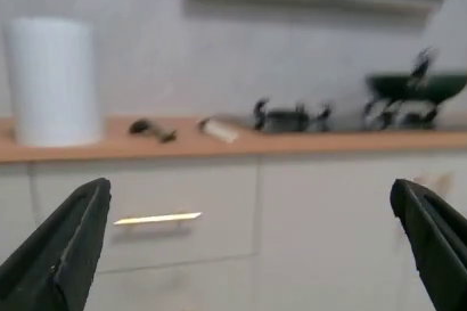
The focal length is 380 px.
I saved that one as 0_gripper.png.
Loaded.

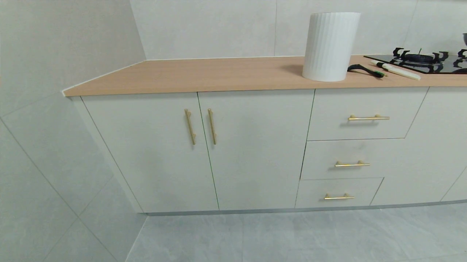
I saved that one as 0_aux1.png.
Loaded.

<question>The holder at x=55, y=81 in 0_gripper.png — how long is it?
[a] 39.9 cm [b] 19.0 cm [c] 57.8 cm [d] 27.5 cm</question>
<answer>[b]</answer>
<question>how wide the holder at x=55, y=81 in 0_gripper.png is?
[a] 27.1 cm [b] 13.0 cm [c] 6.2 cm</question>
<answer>[b]</answer>
